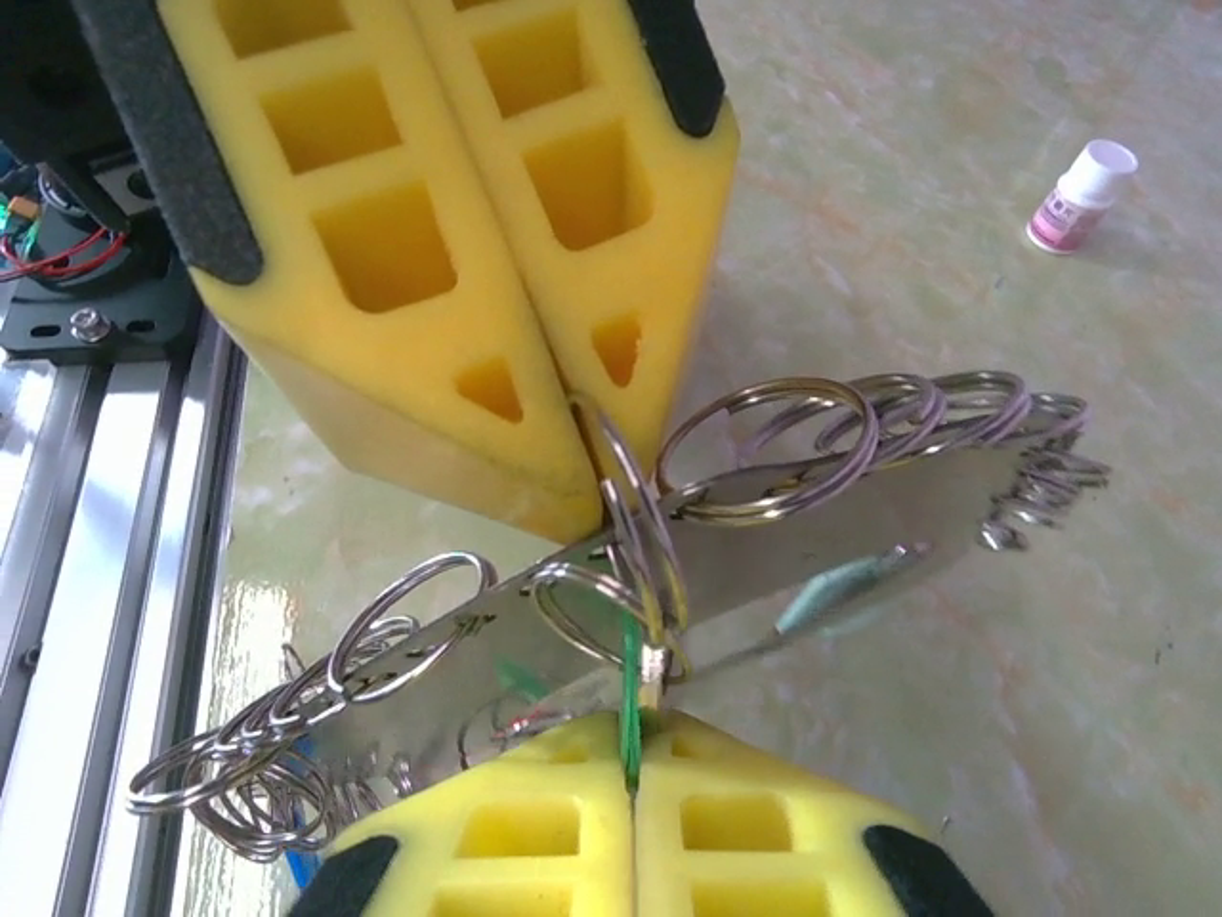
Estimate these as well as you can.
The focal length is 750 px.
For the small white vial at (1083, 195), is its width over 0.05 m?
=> nope
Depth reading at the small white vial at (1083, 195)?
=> ~0.364 m
